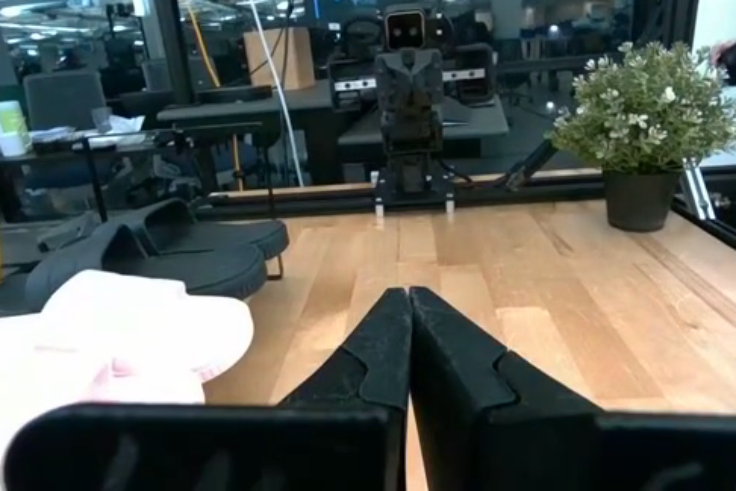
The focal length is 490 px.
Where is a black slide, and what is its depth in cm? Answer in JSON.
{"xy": [215, 272], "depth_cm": 42.9}
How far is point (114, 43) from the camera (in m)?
3.320
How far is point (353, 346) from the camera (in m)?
0.075
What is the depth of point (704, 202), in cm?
65.0
